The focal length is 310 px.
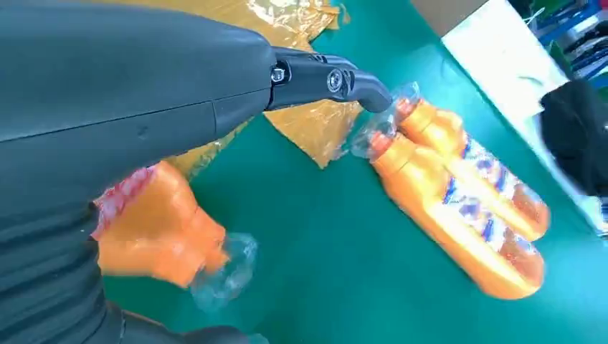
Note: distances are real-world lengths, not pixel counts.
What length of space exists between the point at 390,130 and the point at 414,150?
3.8 centimetres

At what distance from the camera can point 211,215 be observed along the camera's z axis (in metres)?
0.276

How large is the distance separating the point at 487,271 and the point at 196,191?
0.339 metres

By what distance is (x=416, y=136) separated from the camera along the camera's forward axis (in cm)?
39.8

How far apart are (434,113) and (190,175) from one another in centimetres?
31.6

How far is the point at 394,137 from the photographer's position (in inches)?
14.04

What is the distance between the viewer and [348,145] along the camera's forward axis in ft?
1.265

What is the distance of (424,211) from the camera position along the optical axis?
35.1 cm

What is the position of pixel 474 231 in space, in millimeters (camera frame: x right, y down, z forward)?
(189, 66, 349)

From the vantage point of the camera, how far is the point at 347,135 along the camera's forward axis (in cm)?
39.0

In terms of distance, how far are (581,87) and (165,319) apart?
94.8cm

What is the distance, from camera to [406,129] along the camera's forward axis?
1.319ft

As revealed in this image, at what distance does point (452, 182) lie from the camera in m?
0.364

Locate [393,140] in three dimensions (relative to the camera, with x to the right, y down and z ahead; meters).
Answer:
(0.099, -0.039, 0.356)

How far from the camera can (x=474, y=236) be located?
34.9cm

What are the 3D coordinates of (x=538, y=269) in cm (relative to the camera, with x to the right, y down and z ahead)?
(27.9, 11.6, 37.0)

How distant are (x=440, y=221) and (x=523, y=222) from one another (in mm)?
149
